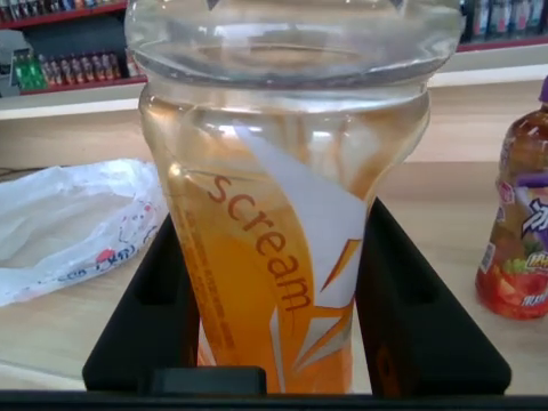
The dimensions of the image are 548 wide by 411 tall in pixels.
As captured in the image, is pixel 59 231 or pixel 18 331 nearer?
pixel 18 331

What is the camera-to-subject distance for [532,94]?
1.761 feet

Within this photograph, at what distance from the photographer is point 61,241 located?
494mm

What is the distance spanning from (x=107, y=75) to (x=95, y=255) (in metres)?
2.085

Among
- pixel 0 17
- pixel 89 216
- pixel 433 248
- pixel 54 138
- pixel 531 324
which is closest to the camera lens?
pixel 531 324

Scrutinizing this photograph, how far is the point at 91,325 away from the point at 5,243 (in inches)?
9.68

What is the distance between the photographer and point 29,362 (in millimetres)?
336

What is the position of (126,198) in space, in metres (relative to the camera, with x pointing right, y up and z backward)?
(-0.236, 0.011, -0.571)

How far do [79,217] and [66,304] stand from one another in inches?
7.31

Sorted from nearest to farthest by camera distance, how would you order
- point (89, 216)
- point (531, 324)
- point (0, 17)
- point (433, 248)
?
point (531, 324)
point (433, 248)
point (89, 216)
point (0, 17)

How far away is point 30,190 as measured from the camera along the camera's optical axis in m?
0.535

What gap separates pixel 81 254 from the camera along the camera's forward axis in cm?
38.4

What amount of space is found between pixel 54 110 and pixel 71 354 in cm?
54.3

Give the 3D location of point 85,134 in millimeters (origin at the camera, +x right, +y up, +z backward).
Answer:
(-405, 152, -759)

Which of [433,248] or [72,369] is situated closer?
[72,369]

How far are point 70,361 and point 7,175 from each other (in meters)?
0.676

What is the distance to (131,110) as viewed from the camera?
69.5cm

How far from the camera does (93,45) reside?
221.1 cm

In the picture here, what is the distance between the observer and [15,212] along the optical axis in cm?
52.1

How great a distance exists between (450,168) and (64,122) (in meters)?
0.749

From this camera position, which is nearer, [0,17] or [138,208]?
[138,208]

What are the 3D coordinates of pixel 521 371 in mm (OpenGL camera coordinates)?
(181, -123, -283)

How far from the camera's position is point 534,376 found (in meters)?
0.278
